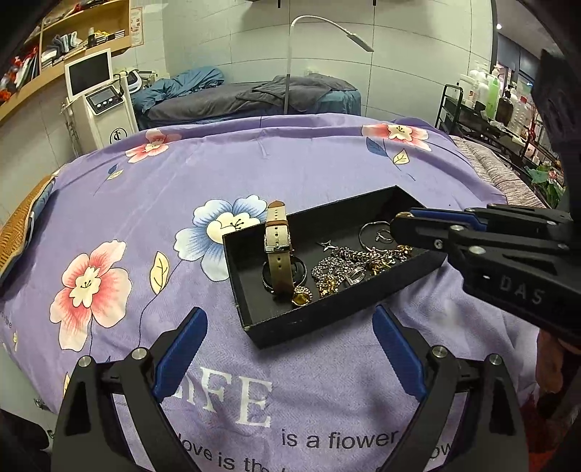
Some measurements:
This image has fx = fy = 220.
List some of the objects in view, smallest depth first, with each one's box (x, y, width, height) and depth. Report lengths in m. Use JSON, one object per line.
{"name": "black rectangular box", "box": [224, 187, 222, 161], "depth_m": 0.131}
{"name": "wristwatch with beige strap", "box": [264, 201, 30, 95], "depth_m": 0.161}
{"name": "gray blanket", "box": [147, 74, 209, 50], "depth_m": 0.874}

